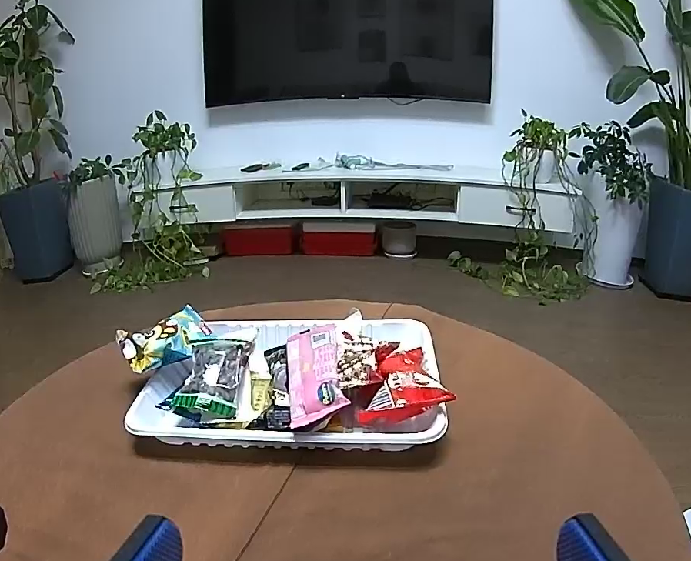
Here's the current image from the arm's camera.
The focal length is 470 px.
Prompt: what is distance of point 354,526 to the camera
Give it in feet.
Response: 1.0 feet

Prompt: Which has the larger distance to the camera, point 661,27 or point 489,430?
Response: point 661,27

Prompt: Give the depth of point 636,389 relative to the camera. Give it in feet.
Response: 4.1 feet

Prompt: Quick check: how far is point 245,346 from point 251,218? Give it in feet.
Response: 5.9 feet

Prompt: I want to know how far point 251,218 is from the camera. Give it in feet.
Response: 7.1 feet

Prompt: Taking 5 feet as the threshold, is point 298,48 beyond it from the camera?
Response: yes

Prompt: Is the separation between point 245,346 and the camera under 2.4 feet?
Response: yes

